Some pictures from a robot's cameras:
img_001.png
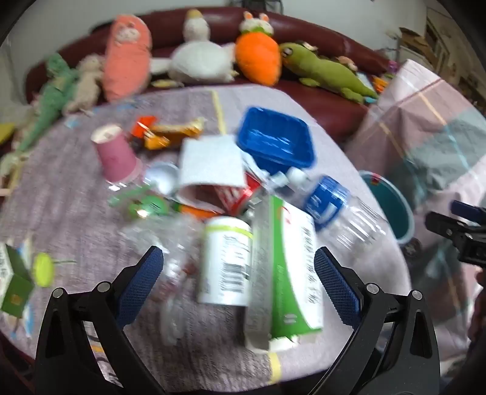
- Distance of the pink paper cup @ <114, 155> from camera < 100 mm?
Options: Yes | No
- No
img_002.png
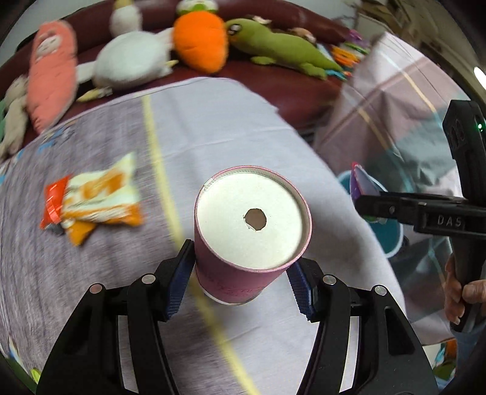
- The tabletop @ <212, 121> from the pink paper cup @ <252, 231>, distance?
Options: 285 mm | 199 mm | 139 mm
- 285 mm
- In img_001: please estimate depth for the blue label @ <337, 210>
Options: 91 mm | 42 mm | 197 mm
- 197 mm
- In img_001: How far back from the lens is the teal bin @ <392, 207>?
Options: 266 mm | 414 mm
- 414 mm
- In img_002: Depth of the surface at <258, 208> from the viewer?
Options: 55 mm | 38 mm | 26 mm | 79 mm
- 79 mm
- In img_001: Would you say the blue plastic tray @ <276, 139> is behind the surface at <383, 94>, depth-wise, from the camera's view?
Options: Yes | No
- No
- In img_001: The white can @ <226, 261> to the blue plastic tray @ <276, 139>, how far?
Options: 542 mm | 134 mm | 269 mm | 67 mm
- 269 mm
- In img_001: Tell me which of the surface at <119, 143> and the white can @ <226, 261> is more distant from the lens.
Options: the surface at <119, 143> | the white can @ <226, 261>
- the surface at <119, 143>
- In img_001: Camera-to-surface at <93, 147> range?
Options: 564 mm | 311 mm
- 311 mm
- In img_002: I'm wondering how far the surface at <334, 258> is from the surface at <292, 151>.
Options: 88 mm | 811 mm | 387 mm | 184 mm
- 184 mm
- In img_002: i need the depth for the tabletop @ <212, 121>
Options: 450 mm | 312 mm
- 312 mm
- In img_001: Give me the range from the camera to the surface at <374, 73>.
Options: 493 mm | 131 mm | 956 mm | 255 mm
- 956 mm
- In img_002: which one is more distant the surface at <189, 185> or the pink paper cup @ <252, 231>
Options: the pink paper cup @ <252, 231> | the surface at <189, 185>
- the surface at <189, 185>
